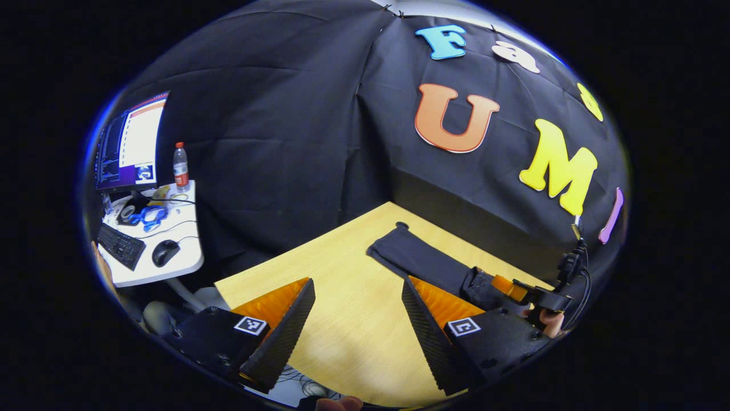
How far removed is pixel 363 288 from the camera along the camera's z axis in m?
0.37

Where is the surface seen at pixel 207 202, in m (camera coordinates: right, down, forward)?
(-0.599, -0.028, 0.516)

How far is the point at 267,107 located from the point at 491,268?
1.05m

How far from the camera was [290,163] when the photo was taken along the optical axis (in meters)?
0.68

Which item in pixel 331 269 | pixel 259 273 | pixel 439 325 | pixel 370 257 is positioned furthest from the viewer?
pixel 370 257

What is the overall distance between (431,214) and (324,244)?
1.540ft

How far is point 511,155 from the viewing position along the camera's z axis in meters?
0.44

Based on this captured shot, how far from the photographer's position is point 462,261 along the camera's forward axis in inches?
21.49

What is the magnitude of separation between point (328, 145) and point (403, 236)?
522mm

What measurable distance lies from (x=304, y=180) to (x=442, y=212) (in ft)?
1.97

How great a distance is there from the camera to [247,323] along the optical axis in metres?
0.06

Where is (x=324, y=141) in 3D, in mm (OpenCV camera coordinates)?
(-163, -324, 714)

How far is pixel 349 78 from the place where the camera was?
0.59 metres

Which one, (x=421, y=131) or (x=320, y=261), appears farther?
(x=421, y=131)

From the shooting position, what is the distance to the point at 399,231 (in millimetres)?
597

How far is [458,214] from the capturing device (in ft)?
2.08

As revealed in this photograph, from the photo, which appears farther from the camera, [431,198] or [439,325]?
[431,198]

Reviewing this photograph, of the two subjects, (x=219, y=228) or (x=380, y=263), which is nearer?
(x=380, y=263)

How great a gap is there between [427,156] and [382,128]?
224mm

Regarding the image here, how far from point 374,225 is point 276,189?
1.428 ft

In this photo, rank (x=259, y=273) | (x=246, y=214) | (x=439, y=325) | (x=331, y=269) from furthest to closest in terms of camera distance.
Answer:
(x=246, y=214), (x=331, y=269), (x=259, y=273), (x=439, y=325)

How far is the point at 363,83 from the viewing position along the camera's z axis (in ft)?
2.06

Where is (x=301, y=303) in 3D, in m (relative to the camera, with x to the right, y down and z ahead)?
(-0.043, 0.076, 0.108)
